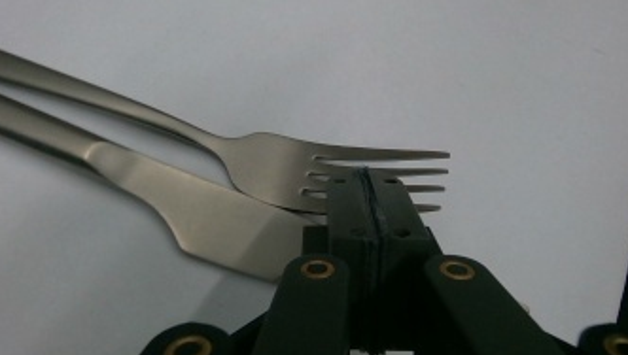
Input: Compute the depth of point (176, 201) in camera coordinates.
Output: approx. 11.7 centimeters
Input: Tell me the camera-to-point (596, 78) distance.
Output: approx. 16.7 centimeters
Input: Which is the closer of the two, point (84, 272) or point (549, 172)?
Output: point (84, 272)
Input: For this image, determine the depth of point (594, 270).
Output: approx. 13.0 centimeters
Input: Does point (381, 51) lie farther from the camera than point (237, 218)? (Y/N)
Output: Y
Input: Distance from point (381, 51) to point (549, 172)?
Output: approx. 7.5 centimeters
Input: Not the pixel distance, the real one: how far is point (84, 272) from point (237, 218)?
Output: approx. 4.2 centimeters
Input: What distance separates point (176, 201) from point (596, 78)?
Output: approx. 17.1 centimeters
